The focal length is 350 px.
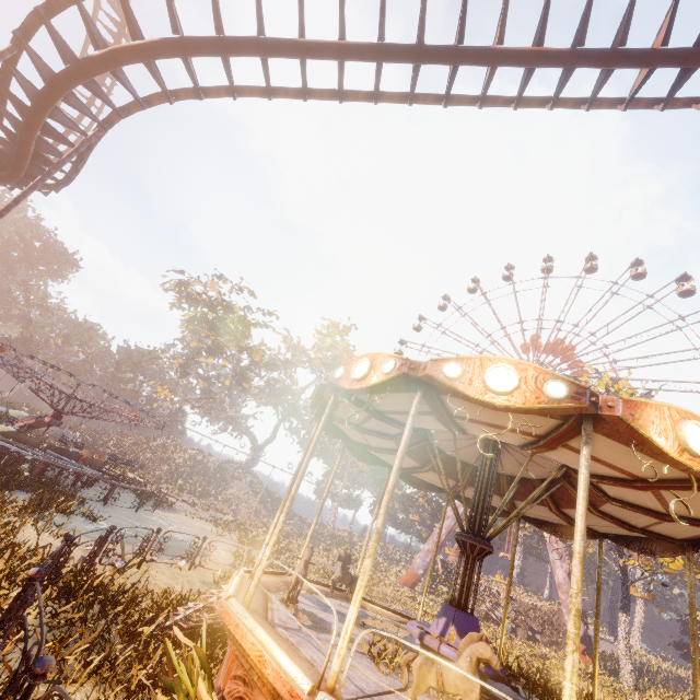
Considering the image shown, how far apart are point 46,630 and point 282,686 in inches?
190

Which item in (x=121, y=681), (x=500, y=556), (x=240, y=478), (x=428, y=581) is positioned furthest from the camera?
(x=240, y=478)

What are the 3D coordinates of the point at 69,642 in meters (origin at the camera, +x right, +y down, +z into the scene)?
(-4.26, 4.44, 5.31)

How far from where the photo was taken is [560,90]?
28.6 ft

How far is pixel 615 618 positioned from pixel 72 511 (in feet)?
241

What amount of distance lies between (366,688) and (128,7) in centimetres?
1276

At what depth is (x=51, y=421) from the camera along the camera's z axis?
59.8 feet

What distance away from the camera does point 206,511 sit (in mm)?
29797

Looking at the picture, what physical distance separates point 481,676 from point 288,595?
3.28 meters

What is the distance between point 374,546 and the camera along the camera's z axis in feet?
12.6

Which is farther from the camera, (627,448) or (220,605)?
(220,605)

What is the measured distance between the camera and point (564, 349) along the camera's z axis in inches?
1738

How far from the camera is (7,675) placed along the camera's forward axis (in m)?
4.50

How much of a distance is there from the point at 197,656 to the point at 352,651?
261cm

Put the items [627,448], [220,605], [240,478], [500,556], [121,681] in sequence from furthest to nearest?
[240,478], [500,556], [121,681], [220,605], [627,448]

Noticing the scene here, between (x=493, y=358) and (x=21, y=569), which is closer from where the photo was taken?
(x=493, y=358)

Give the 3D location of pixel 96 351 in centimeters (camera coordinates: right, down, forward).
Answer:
(-4852, 31, 6706)

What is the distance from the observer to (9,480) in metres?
11.6

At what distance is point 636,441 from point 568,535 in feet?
22.1

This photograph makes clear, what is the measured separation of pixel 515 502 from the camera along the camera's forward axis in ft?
28.1

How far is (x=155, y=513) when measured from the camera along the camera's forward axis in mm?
18266

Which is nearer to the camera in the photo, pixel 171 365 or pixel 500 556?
pixel 500 556

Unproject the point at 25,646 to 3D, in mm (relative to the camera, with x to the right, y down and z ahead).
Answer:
(-3024, 2769, 3264)
